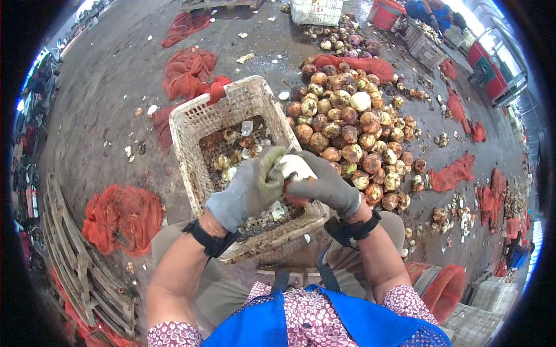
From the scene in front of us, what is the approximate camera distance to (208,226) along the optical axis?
243mm

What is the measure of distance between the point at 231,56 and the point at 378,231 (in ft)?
3.686

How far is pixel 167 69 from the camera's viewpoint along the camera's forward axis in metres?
0.829

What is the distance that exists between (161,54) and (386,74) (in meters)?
1.577

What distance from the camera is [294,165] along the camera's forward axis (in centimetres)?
29.5

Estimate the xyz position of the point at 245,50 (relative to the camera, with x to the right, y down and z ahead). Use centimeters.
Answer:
(-21.5, -76.5, 90.2)

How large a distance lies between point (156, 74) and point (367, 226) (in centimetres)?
135.1

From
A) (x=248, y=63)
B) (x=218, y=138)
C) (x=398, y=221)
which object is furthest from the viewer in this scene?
(x=248, y=63)

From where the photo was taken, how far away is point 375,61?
81.2cm

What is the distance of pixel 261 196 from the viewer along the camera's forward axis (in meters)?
0.252

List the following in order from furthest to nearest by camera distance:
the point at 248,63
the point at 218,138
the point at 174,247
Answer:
the point at 248,63 → the point at 218,138 → the point at 174,247

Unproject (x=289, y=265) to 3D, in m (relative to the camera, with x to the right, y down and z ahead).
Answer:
(0.040, 0.398, 0.694)

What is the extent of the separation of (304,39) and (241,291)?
1.294 m

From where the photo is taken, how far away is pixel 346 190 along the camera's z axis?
11.25 inches

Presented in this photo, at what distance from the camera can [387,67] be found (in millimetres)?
828

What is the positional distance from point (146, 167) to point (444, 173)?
1756mm

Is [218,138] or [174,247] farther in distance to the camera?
[218,138]

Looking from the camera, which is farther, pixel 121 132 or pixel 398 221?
pixel 121 132

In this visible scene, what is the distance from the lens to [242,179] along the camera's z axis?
0.847 feet

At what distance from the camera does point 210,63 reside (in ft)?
2.772

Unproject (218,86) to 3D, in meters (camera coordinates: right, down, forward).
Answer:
(-0.204, -0.289, 0.513)

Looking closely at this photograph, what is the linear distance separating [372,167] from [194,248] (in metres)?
0.701

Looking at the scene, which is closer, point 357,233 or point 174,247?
point 174,247
